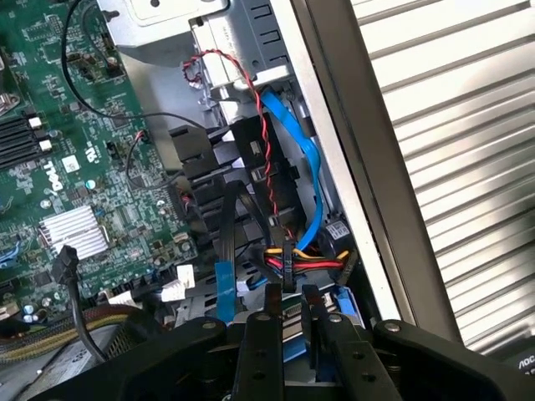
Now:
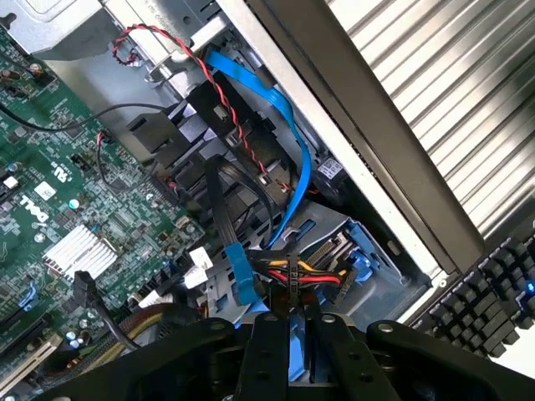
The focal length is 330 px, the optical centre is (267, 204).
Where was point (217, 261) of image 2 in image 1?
[200, 285]
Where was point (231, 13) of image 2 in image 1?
[296, 66]
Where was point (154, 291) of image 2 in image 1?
[128, 292]
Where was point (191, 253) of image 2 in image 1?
[178, 267]
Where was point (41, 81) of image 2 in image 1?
[111, 72]
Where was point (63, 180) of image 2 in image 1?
[90, 160]
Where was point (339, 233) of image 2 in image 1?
[327, 293]
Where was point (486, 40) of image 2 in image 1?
[509, 174]
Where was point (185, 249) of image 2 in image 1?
[172, 264]
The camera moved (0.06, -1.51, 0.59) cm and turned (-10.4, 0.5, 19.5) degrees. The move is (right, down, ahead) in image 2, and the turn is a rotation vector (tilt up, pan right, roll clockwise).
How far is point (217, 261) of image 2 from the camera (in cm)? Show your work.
Same point in image 1: (200, 285)
Lens distortion: small
Corrected for the turn = (200, 285) rotated by (10.4, -0.5, -19.5) degrees = (219, 242)
Shift in y = 242 - 261 = -19 px
Pixels from centre = 242 - 204 = 38 px
Depth = (focal length · move down - pixels from centre · move ahead) / shift = (330 · (-1.51) - 38 · 0.59) / (-19) = (-498.3 - 22.42) / (-19) = -520.72 / (-19) = 27.4 cm
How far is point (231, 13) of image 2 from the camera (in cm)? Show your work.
Same point in image 1: (296, 66)
Lens distortion: small
Corrected for the turn = (296, 66) rotated by (10.4, -0.5, -19.5) degrees = (233, -11)
Shift in y = -11 - 13 = -24 px
Pixels from centre = -11 - 204 = -215 px
Depth = (focal length · move down - pixels from centre · move ahead) / shift = (330 · (-1.51) - (-215) · 0.59) / (-24) = (-498.3 - (-126.85)) / (-24) = -371.45 / (-24) = 15.5 cm
